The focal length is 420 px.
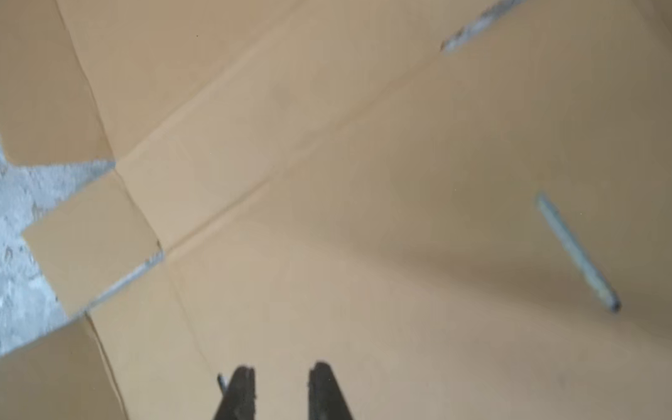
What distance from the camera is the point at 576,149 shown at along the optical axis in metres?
0.150

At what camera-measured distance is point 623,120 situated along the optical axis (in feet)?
0.479

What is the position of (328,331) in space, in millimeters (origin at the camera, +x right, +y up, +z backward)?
(-5, -45, -179)

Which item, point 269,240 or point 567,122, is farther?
point 269,240

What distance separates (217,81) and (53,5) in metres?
0.121

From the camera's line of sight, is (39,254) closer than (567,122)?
No

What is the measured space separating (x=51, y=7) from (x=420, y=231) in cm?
22.8

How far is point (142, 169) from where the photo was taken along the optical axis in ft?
0.654

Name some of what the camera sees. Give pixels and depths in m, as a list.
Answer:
- box (425, 169): 0.164 m

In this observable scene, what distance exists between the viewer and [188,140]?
0.627ft

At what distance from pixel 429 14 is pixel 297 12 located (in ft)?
0.179

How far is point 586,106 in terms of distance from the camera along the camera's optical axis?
0.486 ft

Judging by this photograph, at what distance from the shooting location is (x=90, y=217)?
21.0 centimetres

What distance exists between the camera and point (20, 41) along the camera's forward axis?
0.218m

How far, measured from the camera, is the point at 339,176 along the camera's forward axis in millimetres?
173

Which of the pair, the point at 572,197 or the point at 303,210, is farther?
the point at 303,210

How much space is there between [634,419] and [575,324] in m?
0.029

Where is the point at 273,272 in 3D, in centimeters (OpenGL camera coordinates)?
(-2.8, -2.4, -18.4)
